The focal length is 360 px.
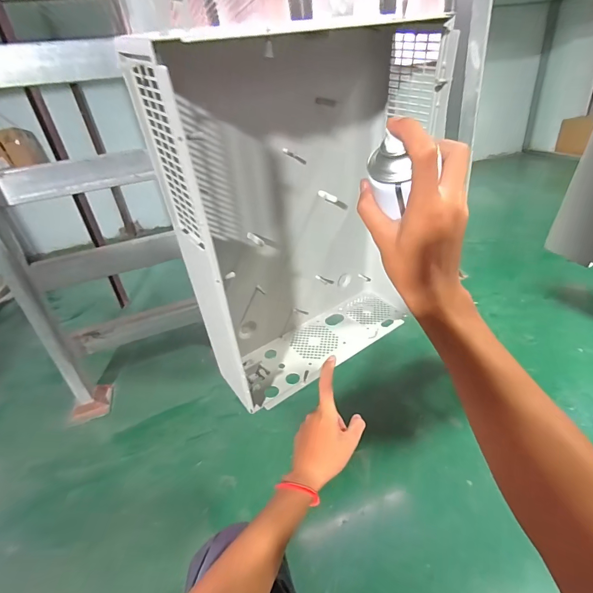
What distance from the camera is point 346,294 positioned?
67.2 cm

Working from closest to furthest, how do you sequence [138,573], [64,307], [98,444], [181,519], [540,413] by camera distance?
[540,413], [138,573], [181,519], [98,444], [64,307]

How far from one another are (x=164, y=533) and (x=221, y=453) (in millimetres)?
275

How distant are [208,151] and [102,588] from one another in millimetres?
1098

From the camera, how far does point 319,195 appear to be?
1.702 feet

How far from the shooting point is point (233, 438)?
4.051ft

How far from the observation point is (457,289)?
32.4cm

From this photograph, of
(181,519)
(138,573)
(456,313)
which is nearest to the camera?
(456,313)

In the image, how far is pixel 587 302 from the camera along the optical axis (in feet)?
5.80

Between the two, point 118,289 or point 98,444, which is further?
point 118,289

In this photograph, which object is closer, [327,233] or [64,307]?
[327,233]

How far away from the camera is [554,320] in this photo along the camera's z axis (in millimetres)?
1532

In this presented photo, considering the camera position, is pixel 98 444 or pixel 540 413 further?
pixel 98 444

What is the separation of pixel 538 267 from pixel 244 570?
2245 mm

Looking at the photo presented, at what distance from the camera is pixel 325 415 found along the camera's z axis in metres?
0.51

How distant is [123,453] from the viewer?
1.30m

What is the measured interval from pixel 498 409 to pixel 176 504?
1.08 metres

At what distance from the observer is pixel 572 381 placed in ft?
4.17

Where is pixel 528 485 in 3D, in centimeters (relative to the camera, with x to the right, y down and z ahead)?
(18.1, 14.7, 26.4)

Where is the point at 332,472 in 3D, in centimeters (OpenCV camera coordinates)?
(4.9, 23.4, 46.4)

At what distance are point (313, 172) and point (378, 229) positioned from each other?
0.657 ft

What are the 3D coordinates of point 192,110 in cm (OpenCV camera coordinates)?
(-10.4, -18.7, 37.8)

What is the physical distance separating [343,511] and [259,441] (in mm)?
322
